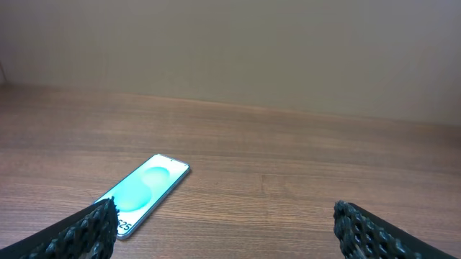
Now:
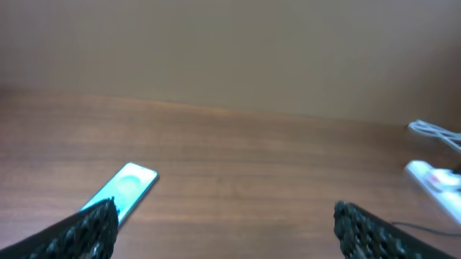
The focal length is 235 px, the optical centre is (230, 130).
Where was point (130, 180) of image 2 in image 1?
[157, 172]
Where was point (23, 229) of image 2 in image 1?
[30, 218]
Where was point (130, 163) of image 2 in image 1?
[157, 155]
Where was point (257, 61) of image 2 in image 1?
[298, 52]
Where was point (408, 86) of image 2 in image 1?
out of view
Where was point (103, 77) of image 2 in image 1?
[134, 74]
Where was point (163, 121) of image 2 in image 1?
[194, 117]
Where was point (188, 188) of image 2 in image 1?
[226, 183]
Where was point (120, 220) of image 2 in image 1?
[144, 215]
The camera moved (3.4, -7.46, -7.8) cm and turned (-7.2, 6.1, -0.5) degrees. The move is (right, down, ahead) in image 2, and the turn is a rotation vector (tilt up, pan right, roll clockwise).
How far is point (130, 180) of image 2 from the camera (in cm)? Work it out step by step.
Match in image 1: (157, 172)
Lens distortion: small
Corrected for the turn = (157, 172) rotated by (7.2, -6.1, 0.5) degrees = (130, 142)
Parallax in y = 142 - 180 = -38 px
Pixels from centre = 142 - 130 = 12 px
Depth = (focal length × move down - pixels from centre × move ahead) / parallax = (235 × (-7.46) - 12 × (-7.8)) / (-38) = (-1753.1 - (-93.6)) / (-38) = -1659.5 / (-38) = 43.7 cm
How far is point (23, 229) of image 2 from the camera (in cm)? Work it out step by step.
Match in image 1: (30, 218)
Lens distortion: small
Corrected for the turn = (30, 218) rotated by (7.2, -6.1, 0.5) degrees = (-9, 191)
Parallax in y = 191 - 229 = -38 px
Pixels from centre = 191 - 130 = 61 px
Depth = (focal length × move down - pixels from centre × move ahead) / parallax = (235 × (-7.46) - 61 × (-7.8)) / (-38) = (-1753.1 - (-475.8)) / (-38) = -1277.3 / (-38) = 33.6 cm
